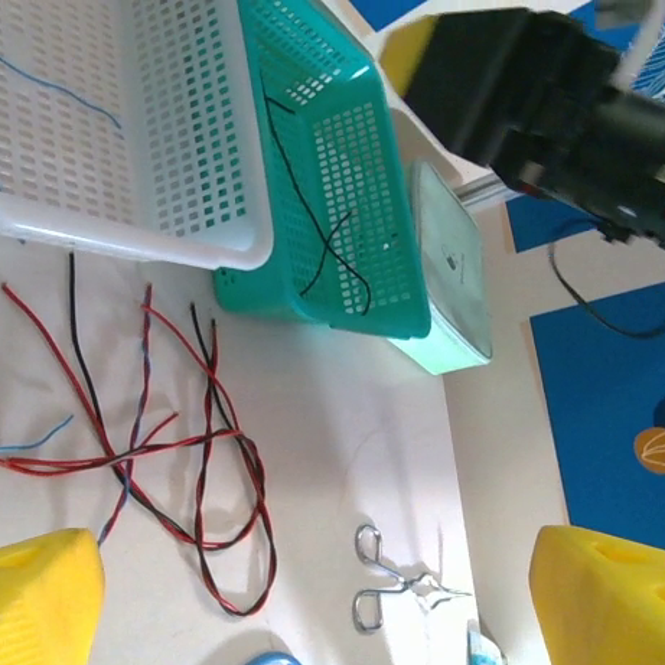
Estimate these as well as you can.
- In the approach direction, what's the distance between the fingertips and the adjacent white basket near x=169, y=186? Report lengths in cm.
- around 38.0 centimetres
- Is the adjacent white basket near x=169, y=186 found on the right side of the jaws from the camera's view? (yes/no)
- no
